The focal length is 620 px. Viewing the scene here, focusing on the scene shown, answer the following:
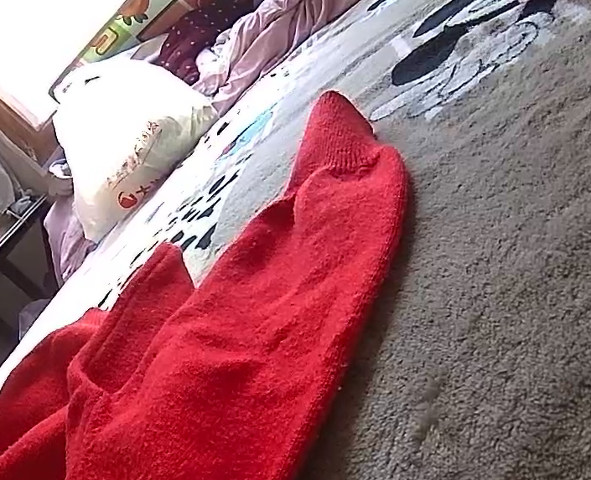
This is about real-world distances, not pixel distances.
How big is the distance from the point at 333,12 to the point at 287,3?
117mm

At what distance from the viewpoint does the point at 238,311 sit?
0.21m

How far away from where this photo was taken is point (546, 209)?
0.17 metres

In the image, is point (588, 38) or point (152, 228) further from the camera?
point (152, 228)

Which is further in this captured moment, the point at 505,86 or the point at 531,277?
the point at 505,86

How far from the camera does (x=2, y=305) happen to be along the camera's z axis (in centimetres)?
233.1

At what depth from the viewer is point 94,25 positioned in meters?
1.86

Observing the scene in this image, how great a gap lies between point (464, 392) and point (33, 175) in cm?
216.0

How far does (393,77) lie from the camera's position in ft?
1.41

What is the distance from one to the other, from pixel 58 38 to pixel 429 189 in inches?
77.58

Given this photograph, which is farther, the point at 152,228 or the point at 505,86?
the point at 152,228

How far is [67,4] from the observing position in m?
1.85

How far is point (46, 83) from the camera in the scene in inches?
77.71

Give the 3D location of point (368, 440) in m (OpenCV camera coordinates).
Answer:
(0.019, 0.049, 0.148)

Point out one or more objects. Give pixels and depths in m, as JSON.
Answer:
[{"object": "red garment", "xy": [225, 343], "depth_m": 0.194}]

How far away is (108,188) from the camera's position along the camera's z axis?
126.5 cm

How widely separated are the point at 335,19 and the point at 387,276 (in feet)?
3.80

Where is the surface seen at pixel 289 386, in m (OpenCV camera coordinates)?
(-0.001, 0.039, 0.166)
